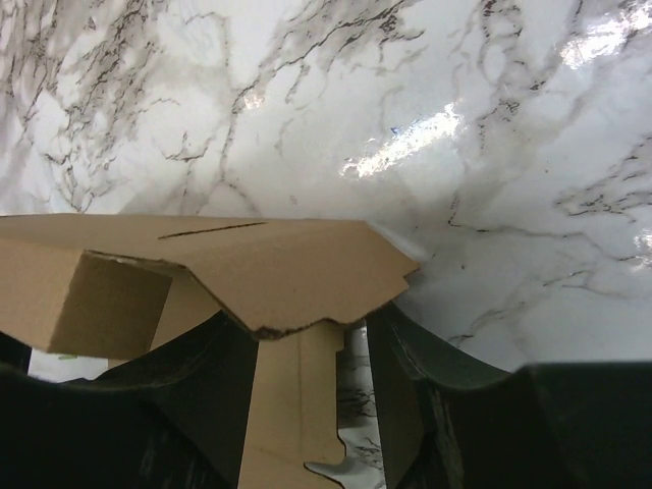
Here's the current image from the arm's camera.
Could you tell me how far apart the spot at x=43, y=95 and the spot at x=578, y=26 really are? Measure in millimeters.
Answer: ~268 millimeters.
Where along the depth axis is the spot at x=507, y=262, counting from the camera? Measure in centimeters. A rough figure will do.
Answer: ~13 centimeters.
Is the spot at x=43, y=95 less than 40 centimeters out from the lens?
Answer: Yes.
